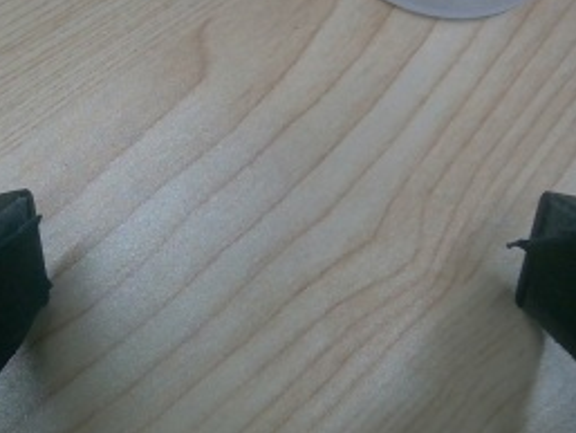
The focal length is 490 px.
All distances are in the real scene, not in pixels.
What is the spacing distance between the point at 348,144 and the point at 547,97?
50 millimetres

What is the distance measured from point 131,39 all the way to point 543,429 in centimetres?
12.0

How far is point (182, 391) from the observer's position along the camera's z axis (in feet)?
0.284

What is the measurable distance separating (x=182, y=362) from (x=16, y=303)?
3.1 centimetres

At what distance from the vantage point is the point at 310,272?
97 mm

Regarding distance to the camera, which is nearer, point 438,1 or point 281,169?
point 281,169

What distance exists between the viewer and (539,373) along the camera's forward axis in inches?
3.70

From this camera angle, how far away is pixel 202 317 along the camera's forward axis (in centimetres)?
9.2

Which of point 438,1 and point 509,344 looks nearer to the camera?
point 509,344

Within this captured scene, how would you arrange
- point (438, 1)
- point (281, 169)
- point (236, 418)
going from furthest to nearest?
point (438, 1) > point (281, 169) > point (236, 418)

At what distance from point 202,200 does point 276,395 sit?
4.1cm

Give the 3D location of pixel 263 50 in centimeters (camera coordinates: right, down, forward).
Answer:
(-0.6, -4.0, 11.8)

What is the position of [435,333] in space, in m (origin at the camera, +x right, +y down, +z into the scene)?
(0.028, 0.022, 0.095)

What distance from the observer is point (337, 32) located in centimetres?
12.2

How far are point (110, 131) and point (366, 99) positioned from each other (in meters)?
0.059

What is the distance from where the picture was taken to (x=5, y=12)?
117 millimetres

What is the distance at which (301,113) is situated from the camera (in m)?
0.112

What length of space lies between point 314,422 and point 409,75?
0.081 metres

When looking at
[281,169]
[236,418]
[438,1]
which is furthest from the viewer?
[438,1]

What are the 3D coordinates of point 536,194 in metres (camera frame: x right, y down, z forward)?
(0.053, -0.005, 0.109)

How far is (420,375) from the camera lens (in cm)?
9.2

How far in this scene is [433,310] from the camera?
9.7 centimetres

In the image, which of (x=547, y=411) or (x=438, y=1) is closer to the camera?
(x=547, y=411)
